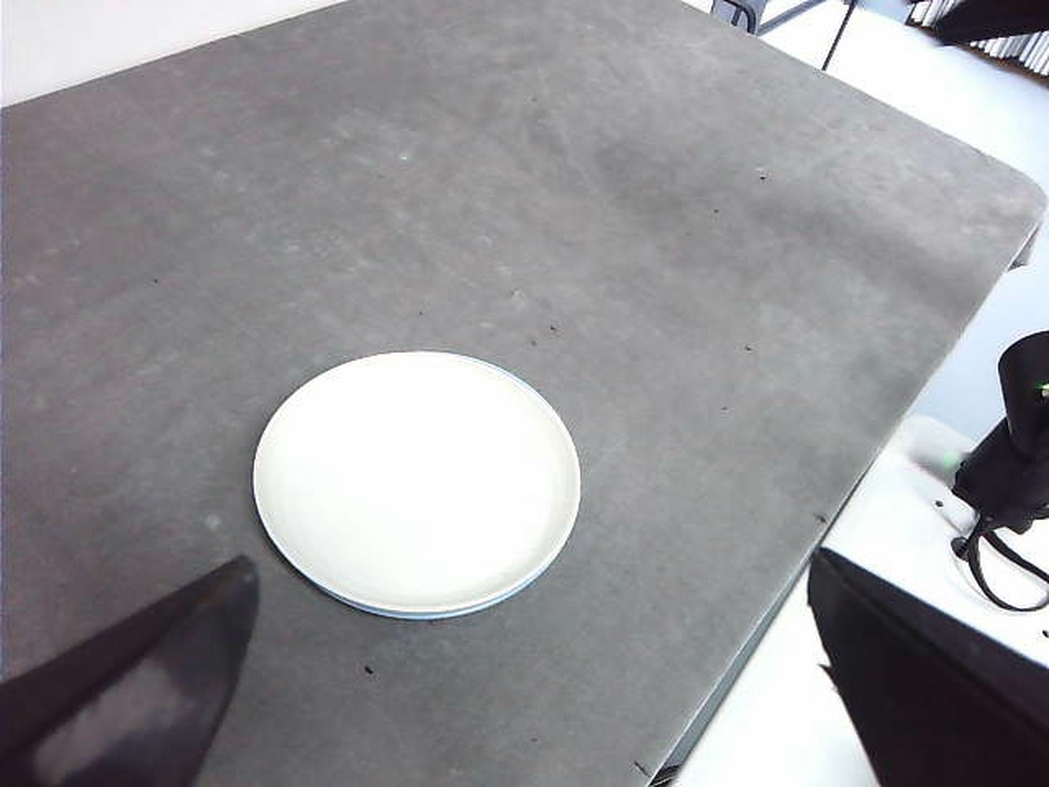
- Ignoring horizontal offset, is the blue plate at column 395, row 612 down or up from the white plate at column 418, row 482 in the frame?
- Down
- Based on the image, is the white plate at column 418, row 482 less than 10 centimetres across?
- No
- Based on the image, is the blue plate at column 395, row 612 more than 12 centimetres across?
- Yes
